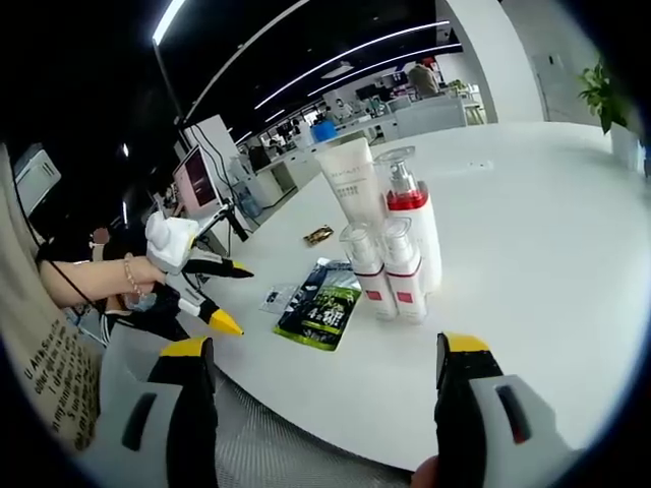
- viewer distance to the bottles at (x=392, y=254): 16.6 centimetres
- the point at (x=374, y=211) camera distance: 20.8 centimetres
- point-to-point distance the point at (x=445, y=383)–the bottles at (x=392, y=254): 11.3 centimetres
- depth diff the point at (x=499, y=199) - the point at (x=306, y=382): 8.3 centimetres
- the point at (x=455, y=84) depth estimate: 274.3 centimetres
- depth at the point at (x=431, y=214): 18.4 centimetres
- Distance (the point at (x=499, y=199), the point at (x=431, y=214)): 24.4 centimetres
- farther target (the point at (x=474, y=120), the point at (x=445, y=383)): the point at (x=474, y=120)
